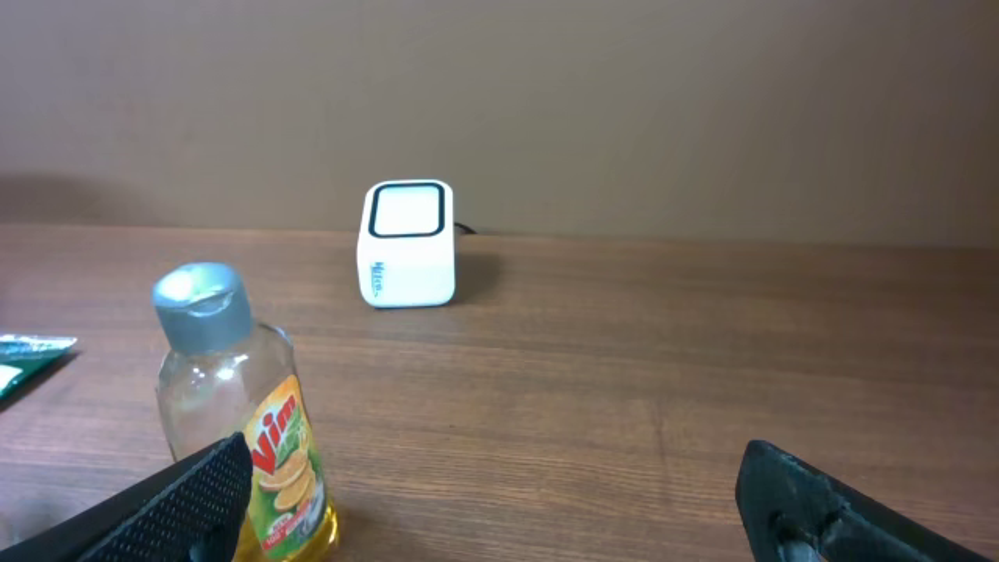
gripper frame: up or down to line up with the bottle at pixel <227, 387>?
down

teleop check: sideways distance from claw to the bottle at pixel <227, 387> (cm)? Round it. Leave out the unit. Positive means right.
-10

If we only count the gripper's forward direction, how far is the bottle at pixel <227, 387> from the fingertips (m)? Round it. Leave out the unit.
0.09

